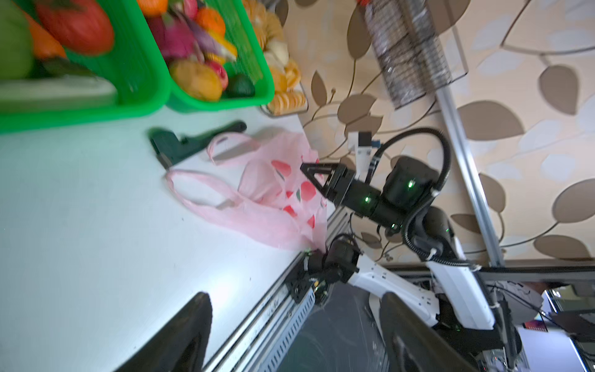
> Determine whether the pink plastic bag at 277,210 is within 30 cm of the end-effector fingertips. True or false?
false
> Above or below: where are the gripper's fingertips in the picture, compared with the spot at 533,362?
above
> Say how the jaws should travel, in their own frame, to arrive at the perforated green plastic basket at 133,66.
24.9 cm left / 9.9 cm up / 30.6 cm forward
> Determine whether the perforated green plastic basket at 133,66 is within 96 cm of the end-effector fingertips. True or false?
true
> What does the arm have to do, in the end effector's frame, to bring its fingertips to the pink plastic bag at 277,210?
4.0 cm left / 17.9 cm down / 35.4 cm forward
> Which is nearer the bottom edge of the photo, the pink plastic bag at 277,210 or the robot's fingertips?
the robot's fingertips
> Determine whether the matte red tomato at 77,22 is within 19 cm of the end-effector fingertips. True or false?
false
